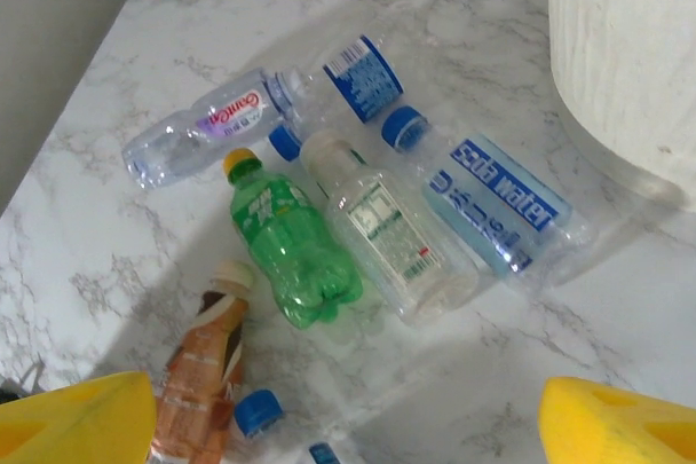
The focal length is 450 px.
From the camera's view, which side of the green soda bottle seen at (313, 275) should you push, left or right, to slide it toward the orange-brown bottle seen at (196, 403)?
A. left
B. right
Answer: B. right
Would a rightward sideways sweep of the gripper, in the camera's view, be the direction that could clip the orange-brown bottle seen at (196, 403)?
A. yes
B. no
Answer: B. no
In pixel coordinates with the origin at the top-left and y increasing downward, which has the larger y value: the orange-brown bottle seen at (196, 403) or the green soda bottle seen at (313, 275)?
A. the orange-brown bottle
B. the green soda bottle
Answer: A. the orange-brown bottle
